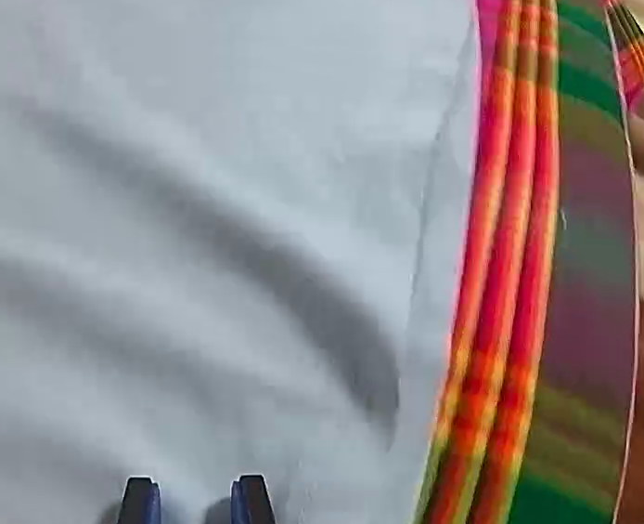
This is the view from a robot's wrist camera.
What is the depth separation between the spot at (415, 490) and the spot at (26, 155), the farther of the two? Use a full sentence. -> Taking the spot at (415, 490) as the reference, the spot at (26, 155) is farther away by 64 mm.
Is the spot at (196, 6) or the spot at (233, 505) the nearer one? Use a full sentence. -> Between the spot at (196, 6) and the spot at (233, 505), the one closer to the camera is the spot at (233, 505).
Tell me the distance from the camera to the spot at (596, 131). Use a full sentence. -> From the viewpoint of this photo, the spot at (596, 131) is 220 mm away.
please estimate depth for the spot at (220, 27)
Use a full sentence. -> The z-distance from the camera to the spot at (220, 27) is 242 mm.
In this picture, how far from the camera is the spot at (413, 195)? Use a full sentence. -> The distance between the lens and the spot at (413, 195) is 181 mm.
